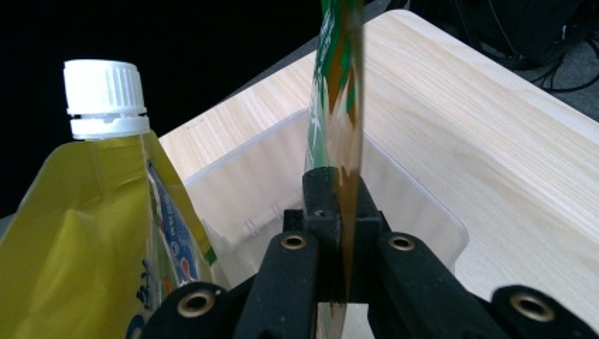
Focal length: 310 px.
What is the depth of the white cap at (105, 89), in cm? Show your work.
True size ≈ 2.1 cm
Edges: (103, 62), (109, 136)
Size in pixels = √((109 − 103)² + (136 − 62)²) = 74 px
Depth = focal length × true size / size in pixels = 310 × 2.1 / 74 = 8.8 cm
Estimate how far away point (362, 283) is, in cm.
7.8
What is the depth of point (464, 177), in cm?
26.0
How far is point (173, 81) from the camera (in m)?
0.692
